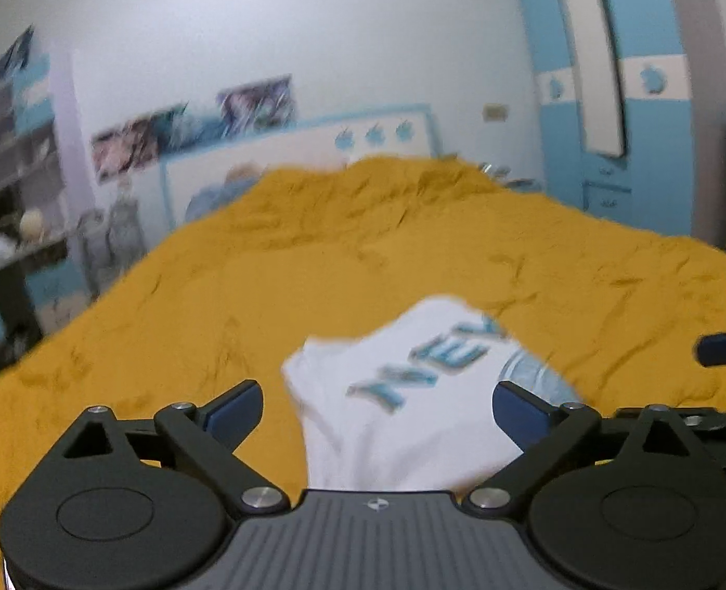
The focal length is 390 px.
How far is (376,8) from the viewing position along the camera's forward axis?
1.73 meters

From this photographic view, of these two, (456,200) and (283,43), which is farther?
(283,43)

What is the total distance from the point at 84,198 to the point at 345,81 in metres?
1.60

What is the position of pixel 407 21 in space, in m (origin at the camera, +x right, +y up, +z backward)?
(0.240, 1.542, -1.777)

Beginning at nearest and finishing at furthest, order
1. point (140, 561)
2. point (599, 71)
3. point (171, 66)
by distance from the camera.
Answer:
1. point (140, 561)
2. point (599, 71)
3. point (171, 66)

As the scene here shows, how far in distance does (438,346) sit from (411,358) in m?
0.04

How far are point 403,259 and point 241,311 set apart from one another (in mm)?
347

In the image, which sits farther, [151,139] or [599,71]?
[151,139]

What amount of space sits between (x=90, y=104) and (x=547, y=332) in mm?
2434

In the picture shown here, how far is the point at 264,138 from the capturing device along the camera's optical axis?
73.62 inches

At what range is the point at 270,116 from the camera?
186.5 cm

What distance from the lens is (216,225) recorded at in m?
1.35

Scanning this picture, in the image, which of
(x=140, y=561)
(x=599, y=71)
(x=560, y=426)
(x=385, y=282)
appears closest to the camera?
(x=140, y=561)

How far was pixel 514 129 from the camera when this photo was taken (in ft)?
6.87

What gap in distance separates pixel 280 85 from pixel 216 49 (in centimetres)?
43.0

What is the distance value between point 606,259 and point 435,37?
74.00 inches

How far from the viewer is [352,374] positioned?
0.40 m

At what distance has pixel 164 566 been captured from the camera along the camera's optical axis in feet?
0.13

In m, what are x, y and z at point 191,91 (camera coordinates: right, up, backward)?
(-0.933, 1.088, -1.730)

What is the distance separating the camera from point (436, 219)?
1.06 metres

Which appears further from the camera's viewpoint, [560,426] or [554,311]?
[554,311]

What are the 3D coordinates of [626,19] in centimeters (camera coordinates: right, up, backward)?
(117.4, 124.6, -109.5)

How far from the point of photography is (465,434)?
0.877 ft
